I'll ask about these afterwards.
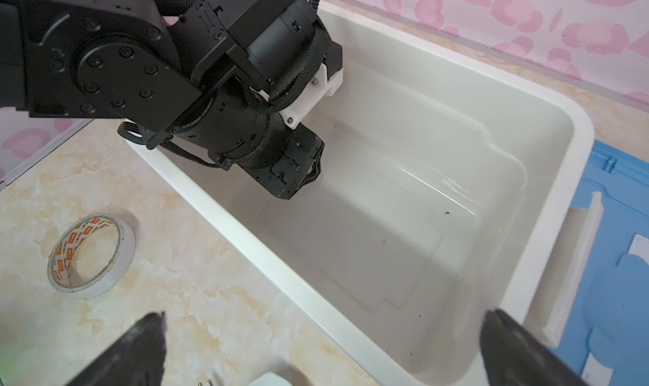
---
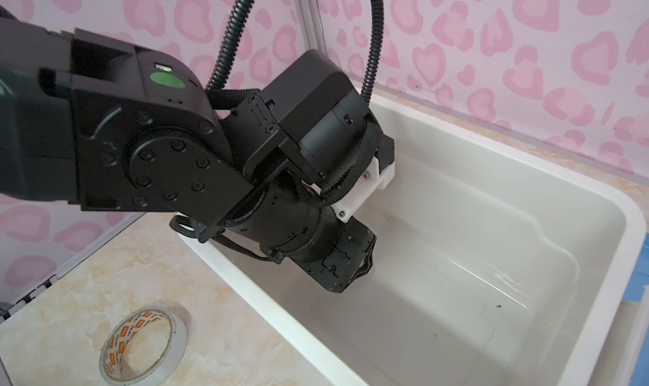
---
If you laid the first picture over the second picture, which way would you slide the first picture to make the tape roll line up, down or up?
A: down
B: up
A: down
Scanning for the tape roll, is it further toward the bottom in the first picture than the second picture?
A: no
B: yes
A: no
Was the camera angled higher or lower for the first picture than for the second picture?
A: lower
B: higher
A: lower
